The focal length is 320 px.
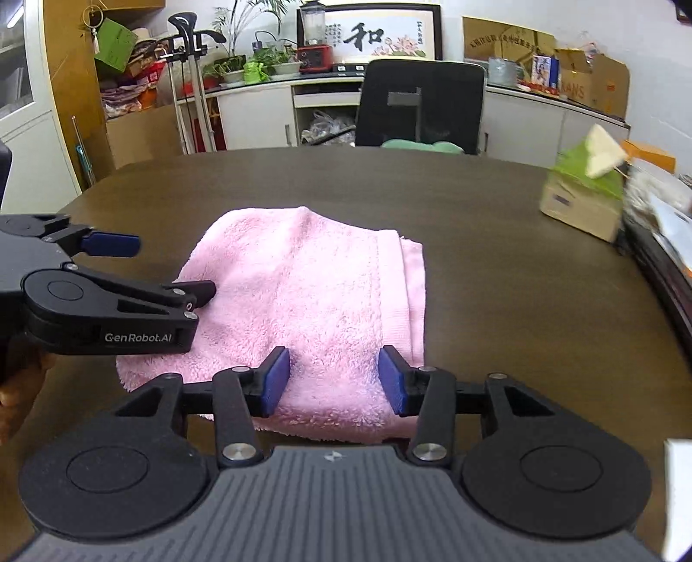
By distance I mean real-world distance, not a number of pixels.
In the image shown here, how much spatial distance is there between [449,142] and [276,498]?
38.22 inches

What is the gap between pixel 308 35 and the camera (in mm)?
1309

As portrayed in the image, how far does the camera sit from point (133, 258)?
0.241 m

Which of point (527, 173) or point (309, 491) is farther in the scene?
point (527, 173)

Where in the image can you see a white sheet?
(679,497)

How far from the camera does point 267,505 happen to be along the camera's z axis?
0.043m

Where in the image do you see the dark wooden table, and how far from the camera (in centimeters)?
(498, 260), 20.9 centimeters

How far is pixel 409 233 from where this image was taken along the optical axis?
0.239 meters

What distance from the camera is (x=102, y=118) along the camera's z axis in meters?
1.260

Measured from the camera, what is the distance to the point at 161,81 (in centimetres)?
137.7

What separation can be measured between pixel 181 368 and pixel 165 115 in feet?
5.714

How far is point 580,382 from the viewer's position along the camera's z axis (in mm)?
126

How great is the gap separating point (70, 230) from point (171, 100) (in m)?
1.798

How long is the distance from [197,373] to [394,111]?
3.329 ft

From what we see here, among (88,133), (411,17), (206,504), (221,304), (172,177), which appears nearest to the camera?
(206,504)

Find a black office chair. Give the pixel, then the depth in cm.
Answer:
(420,108), 86.2 cm

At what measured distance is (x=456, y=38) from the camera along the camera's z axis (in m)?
1.289

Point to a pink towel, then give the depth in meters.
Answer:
(312, 303), 0.160 meters

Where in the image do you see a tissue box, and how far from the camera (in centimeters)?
(580,199), 24.2 centimeters

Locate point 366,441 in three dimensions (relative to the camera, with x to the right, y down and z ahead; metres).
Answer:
(0.011, 0.060, 0.114)

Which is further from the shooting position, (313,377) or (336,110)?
(336,110)

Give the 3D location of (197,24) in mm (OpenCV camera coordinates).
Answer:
(-872, -1628, 1381)
